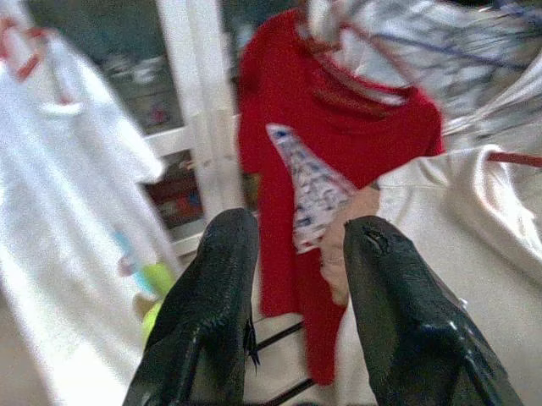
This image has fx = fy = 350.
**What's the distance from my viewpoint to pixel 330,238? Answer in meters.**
0.514 m

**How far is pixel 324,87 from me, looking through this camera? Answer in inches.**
16.6 in

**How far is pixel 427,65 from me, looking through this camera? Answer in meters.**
0.514 m

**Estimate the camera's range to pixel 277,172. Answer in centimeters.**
53.1 cm

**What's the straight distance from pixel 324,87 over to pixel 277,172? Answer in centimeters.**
15.5 cm

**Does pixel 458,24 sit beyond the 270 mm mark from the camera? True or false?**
true

